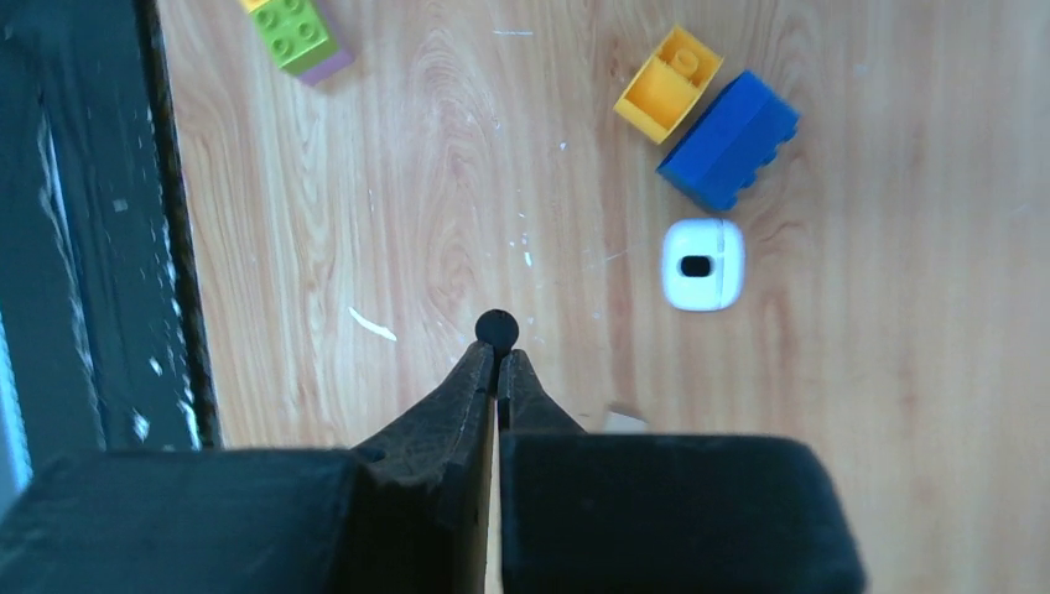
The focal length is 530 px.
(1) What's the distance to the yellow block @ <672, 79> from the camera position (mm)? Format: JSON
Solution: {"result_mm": 262}
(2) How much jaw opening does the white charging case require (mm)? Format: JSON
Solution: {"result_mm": 46}
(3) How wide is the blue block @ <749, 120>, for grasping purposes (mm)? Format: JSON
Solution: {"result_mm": 41}
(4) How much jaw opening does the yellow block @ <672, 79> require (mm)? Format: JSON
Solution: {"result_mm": 33}
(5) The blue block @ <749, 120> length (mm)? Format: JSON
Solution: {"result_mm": 67}
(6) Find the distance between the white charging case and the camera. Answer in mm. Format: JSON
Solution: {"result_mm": 299}
